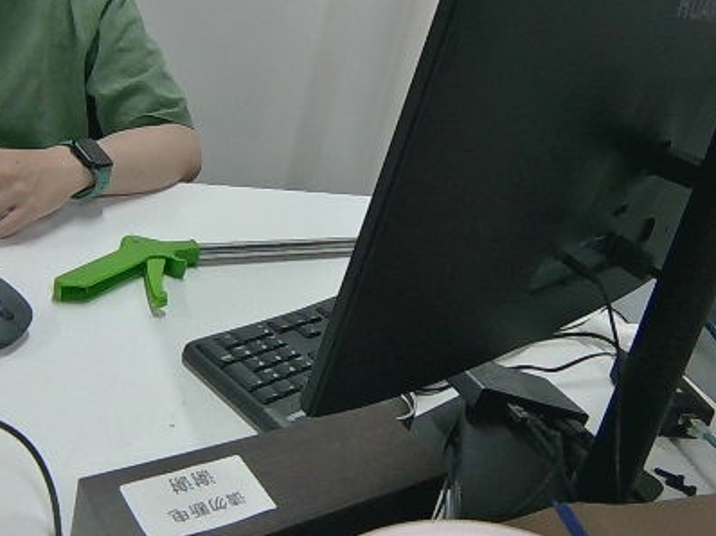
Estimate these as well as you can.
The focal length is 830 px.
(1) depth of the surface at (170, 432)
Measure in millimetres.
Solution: 648 millimetres
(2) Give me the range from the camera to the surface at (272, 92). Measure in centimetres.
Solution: 235.8 centimetres
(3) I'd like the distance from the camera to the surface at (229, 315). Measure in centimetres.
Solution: 81.3 centimetres
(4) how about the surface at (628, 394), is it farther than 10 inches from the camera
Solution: yep
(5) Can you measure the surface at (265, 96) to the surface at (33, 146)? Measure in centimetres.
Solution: 134.0 centimetres
